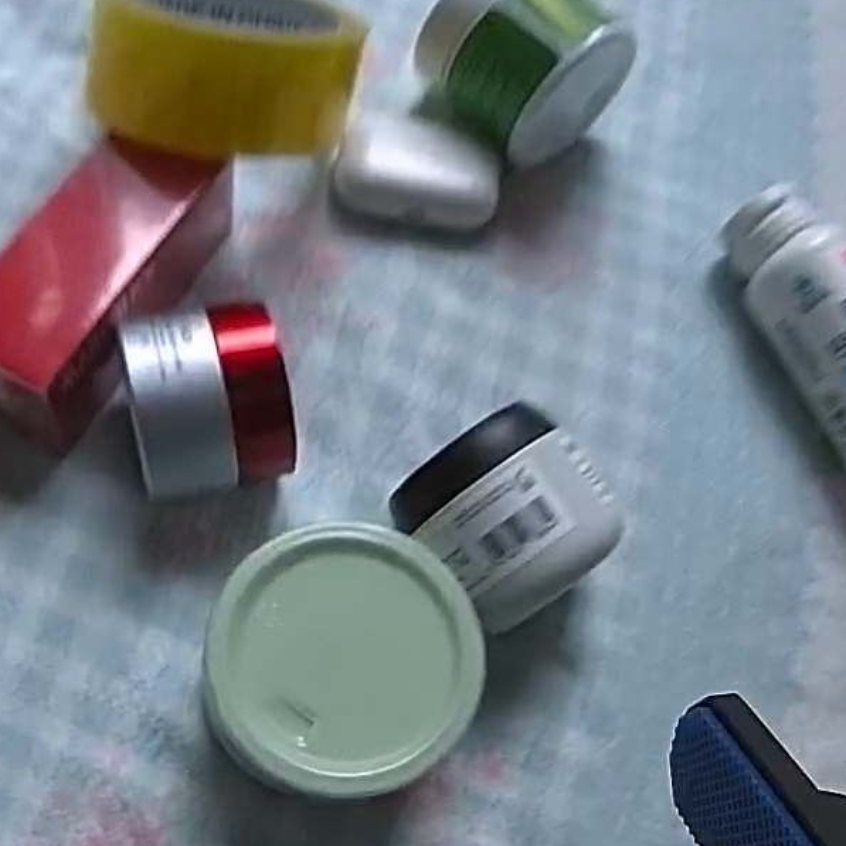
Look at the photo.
**Which way should I push the yellow tape roll to get it closer to the black-lidded white jar at <510, 505>: left or right, from the camera's view?**
right

**Which way, right or left, should the view swing so the shot moves off the yellow tape roll and onto the white pill bottle at <843, 335>?**
right

**Taking the top-left corner as the origin, which would have the maximum y pixel coordinate, the black-lidded white jar at <510, 505> or the yellow tape roll?**
the black-lidded white jar

